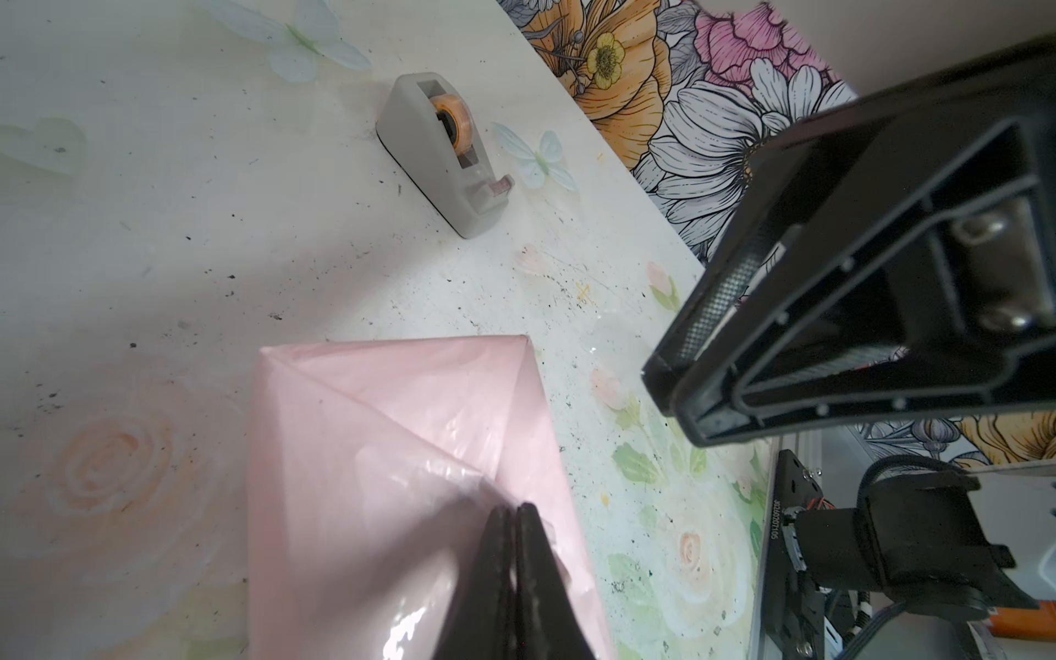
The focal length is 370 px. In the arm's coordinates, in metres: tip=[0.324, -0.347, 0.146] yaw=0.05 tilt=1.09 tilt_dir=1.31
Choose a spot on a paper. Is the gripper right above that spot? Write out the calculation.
Paper: at (372, 435)
Going straight down, the gripper lands at: (380, 546)
Error right in the image: about -0.038 m
Error up in the image: about 0.019 m
Image right, in the arm's axes = (cos(yaw), sin(yaw)) = (cos(0.05), sin(0.05)) = (0.999, 0.050)
Image up, in the arm's axes = (-sin(yaw), cos(yaw)) = (-0.050, 0.999)
Move = error right * image right + error up * image up = -0.038 * (0.999, 0.050) + 0.019 * (-0.050, 0.999) = (-0.039, 0.017) m
Target = tip + move = (0.324, -0.347) + (-0.039, 0.017) = (0.285, -0.330) m
Distance to move = sqrt((-0.039)^2 + 0.017^2) = 0.043 m
Lined up (within 0.02 m)? 0.043 >= 0.02, so no
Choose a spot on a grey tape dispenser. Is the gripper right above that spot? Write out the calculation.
Grey tape dispenser: at (443, 154)
Going straight down, the gripper lands at: (380, 546)
Error right in the image: about -0.005 m, ignoring height (the point only appears right of the landing spot because of the viewpoint)
Error up in the image: about 0.242 m
Image right, in the arm's axes = (cos(yaw), sin(yaw)) = (cos(0.05), sin(0.05)) = (0.999, 0.050)
Image up, in the arm's axes = (-sin(yaw), cos(yaw)) = (-0.050, 0.999)
Move = error right * image right + error up * image up = -0.005 * (0.999, 0.050) + 0.242 * (-0.050, 0.999) = (-0.017, 0.242) m
Target = tip + move = (0.324, -0.347) + (-0.017, 0.242) = (0.307, -0.105) m
Distance to move = sqrt((-0.017)^2 + 0.242^2) = 0.243 m
Lined up (within 0.02 m)? 0.243 >= 0.02, so no
